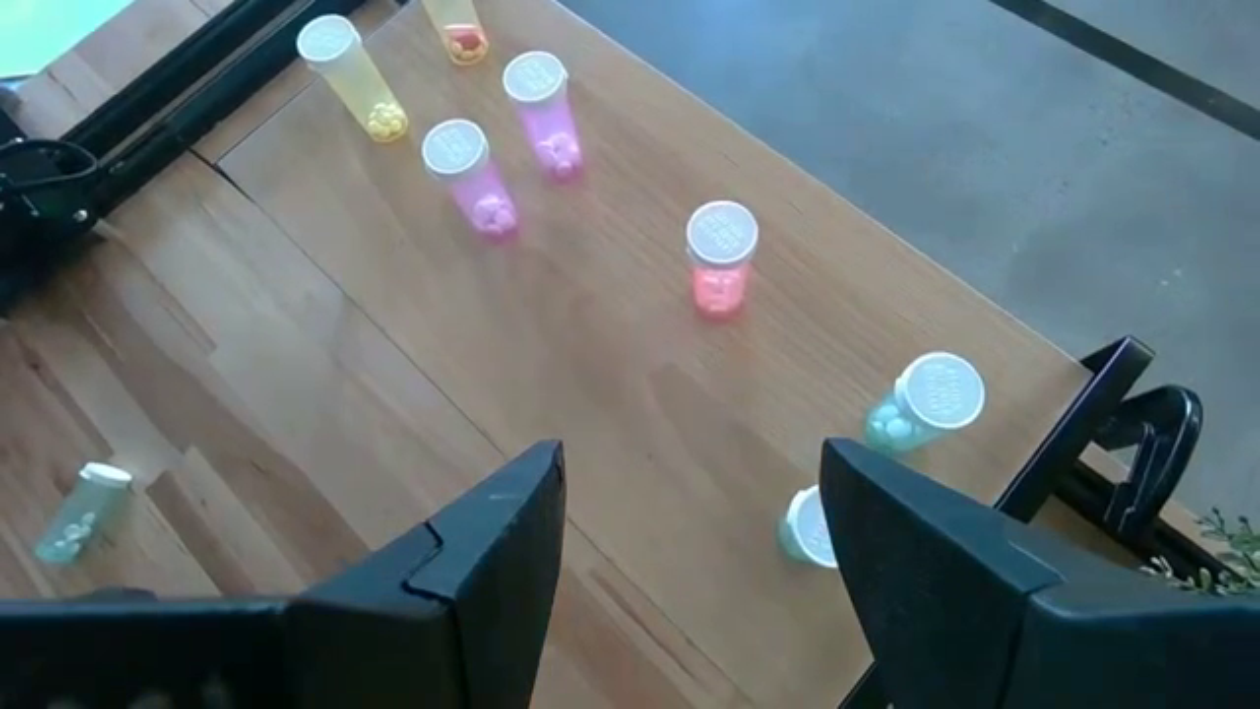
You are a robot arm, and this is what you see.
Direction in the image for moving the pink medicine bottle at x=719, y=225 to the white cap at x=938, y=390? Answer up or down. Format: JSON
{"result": "down"}
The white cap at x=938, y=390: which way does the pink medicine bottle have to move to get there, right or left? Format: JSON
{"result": "right"}
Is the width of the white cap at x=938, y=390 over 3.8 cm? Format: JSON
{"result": false}
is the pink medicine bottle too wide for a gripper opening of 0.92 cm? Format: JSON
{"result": true}
